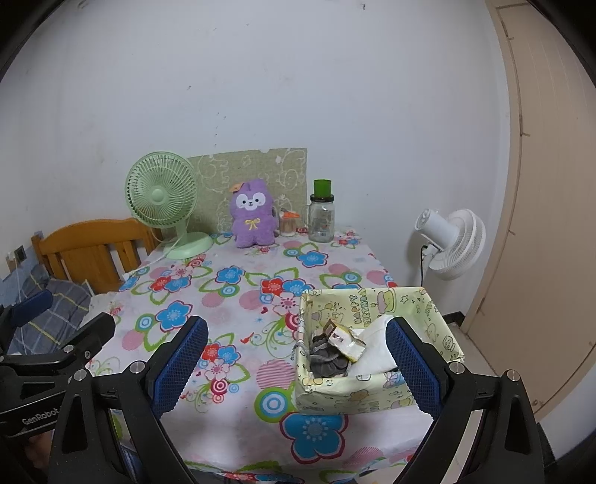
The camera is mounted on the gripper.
distance camera to the surface at x=158, y=86: 0.532 m
straight-line distance the surface at x=287, y=162 to the surface at x=457, y=219: 0.677 m
range to the surface at x=331, y=222: 0.699 m
d(the surface at x=331, y=222, the surface at x=206, y=395): 0.578 m
distance from camera to the surface at x=287, y=162: 0.736 m
the surface at x=162, y=129 distance from viewpoint: 0.615 m
the surface at x=206, y=395 camera range: 0.271 m
